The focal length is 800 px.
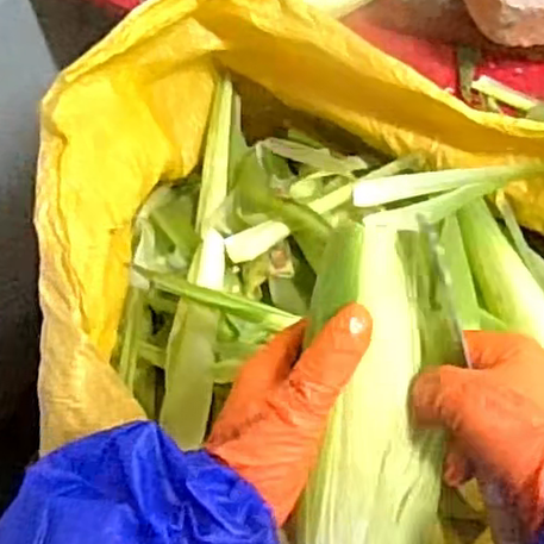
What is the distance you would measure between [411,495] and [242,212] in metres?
0.362

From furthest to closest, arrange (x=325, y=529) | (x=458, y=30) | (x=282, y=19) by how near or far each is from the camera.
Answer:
(x=458, y=30), (x=282, y=19), (x=325, y=529)

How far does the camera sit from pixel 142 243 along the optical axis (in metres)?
0.744

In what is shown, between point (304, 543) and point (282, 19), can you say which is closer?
point (304, 543)

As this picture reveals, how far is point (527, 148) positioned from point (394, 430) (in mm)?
349

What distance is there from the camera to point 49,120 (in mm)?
586

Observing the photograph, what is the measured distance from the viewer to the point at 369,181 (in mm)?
710

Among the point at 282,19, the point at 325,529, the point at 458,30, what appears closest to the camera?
the point at 325,529

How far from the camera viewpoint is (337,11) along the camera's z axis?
76.6cm

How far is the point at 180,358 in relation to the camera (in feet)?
2.196

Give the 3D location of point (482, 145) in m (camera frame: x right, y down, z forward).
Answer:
(0.184, -0.111, 0.688)

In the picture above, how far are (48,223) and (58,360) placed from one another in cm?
10.3

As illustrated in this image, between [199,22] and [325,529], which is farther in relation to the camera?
[199,22]

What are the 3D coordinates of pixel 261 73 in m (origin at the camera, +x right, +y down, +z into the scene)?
(-0.010, -0.197, 0.777)

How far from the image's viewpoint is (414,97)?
68.0 cm

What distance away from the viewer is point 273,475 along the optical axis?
413 mm

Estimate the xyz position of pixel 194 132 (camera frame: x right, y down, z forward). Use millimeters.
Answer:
(-76, -139, 788)

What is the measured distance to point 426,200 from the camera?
0.682 metres

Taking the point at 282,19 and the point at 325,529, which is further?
the point at 282,19

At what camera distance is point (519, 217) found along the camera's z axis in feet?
2.369

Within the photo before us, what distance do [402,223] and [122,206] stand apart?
0.233 meters

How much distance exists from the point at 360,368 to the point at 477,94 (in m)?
0.443

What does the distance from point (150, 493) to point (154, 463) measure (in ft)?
0.047
